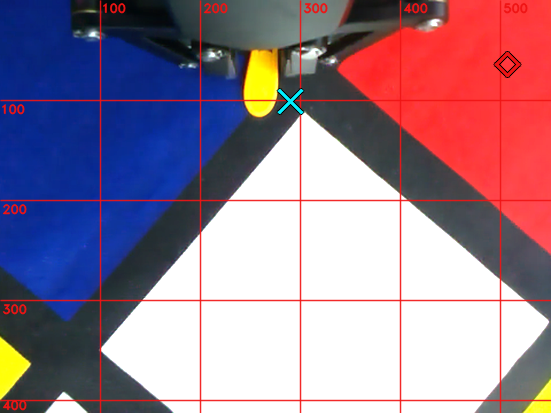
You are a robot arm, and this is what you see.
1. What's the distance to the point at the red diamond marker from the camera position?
274mm
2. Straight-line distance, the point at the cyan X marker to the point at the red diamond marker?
113mm
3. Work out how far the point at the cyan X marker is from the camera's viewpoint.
264mm
